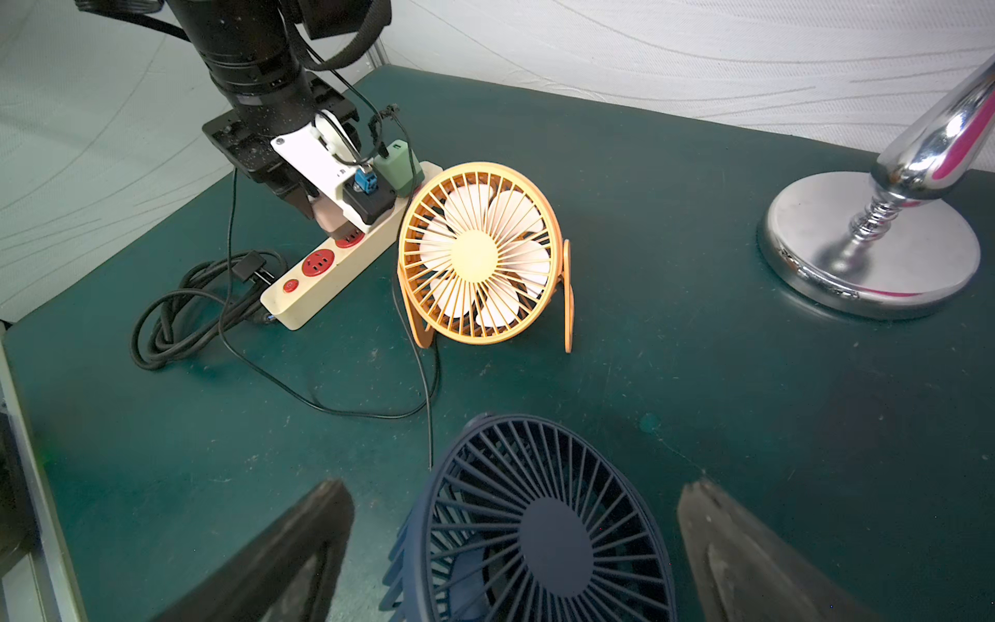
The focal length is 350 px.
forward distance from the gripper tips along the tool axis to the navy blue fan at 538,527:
3.9 cm
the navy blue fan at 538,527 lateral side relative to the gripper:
right
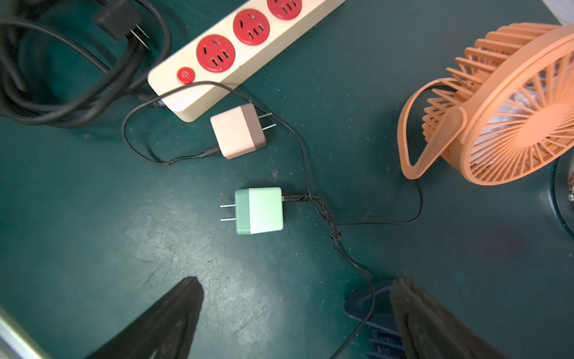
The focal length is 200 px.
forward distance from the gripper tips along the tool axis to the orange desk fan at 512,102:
9.6 cm
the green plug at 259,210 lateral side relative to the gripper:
left
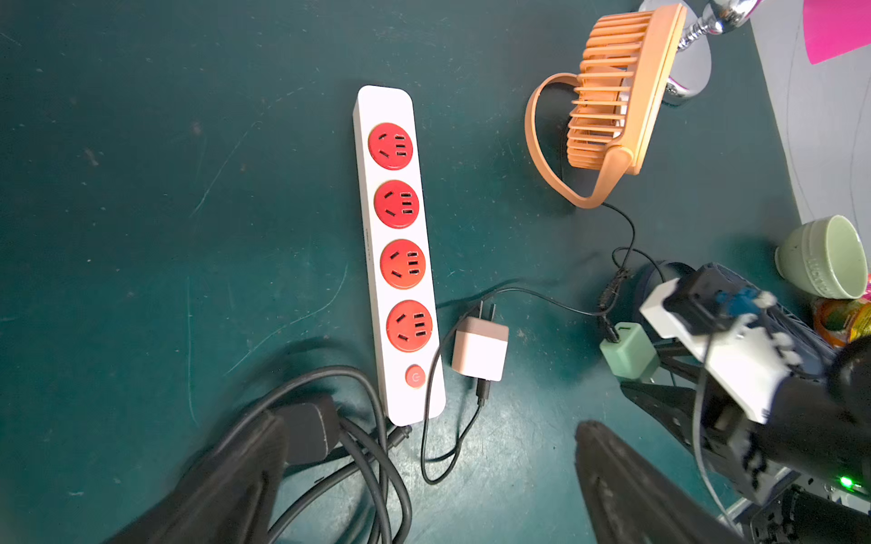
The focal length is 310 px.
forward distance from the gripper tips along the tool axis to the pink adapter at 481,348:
13.4 cm
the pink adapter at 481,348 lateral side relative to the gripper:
right
